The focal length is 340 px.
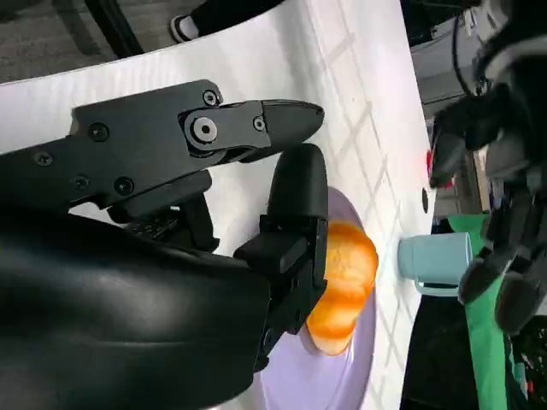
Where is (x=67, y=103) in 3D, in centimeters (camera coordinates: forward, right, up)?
(15.1, -9.4, 4.6)

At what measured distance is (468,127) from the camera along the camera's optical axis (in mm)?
222

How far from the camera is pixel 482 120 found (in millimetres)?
218

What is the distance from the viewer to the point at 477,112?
0.725ft

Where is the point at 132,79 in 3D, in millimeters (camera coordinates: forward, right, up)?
(179, -76, 67)

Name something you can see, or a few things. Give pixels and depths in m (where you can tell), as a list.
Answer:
- plate (312,376)
- bread (342,291): 0.287 m

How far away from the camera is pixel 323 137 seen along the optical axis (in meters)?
0.369

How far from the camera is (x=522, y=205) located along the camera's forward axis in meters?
0.223

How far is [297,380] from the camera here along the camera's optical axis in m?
0.280

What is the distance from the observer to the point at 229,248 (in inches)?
9.17

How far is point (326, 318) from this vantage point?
0.284m
